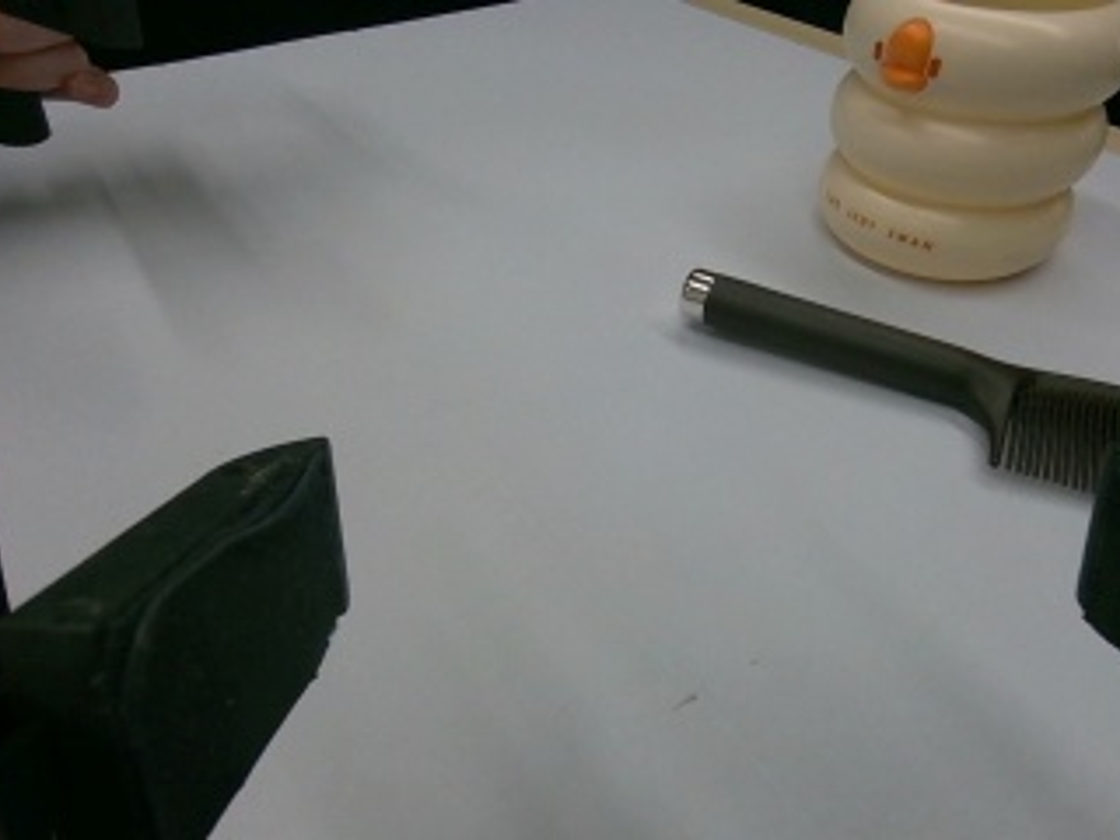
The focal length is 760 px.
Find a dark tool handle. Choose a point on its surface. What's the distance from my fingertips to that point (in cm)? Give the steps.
Where the fingertips would meet: pixel (706, 463), depth: about 11.2 cm
Dark tool handle: pixel (824, 337), depth: about 25.5 cm
Ahead = object depth - fingertip depth = 25.5 - 11.2 = 14.3 cm
Right of the fingertips: about 5.1 cm
Down from the fingertips: about -3.4 cm
Straight-line distance = sqrt(ahead^2 + right^2 + down^2) = sqrt(14.3^2 + 5.1^2 + (-3.4)^2) = 15.6 cm
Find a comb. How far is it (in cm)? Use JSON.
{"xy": [1058, 418], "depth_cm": 23.1}
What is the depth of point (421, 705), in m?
0.175
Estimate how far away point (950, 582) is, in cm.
20.0
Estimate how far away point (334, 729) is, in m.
0.170
